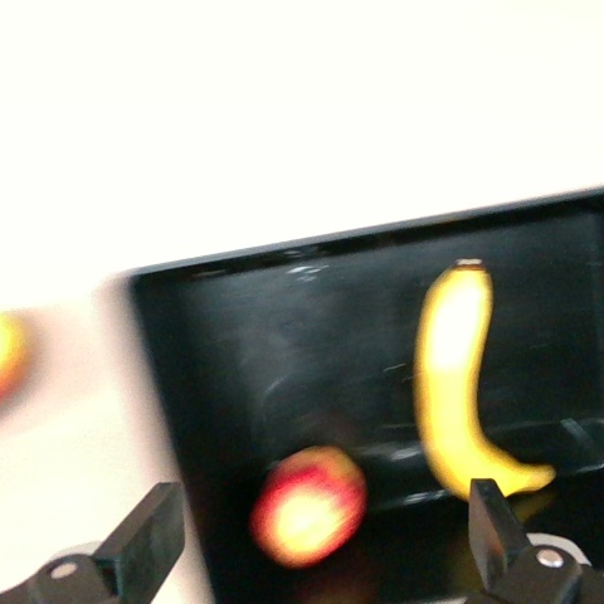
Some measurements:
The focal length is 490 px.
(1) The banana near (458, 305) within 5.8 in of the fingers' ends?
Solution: No.
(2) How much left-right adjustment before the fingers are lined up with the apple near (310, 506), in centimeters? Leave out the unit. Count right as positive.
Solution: -2.5
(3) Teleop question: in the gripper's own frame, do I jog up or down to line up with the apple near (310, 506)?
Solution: down
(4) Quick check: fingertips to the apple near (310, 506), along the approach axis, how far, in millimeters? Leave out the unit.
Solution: 170
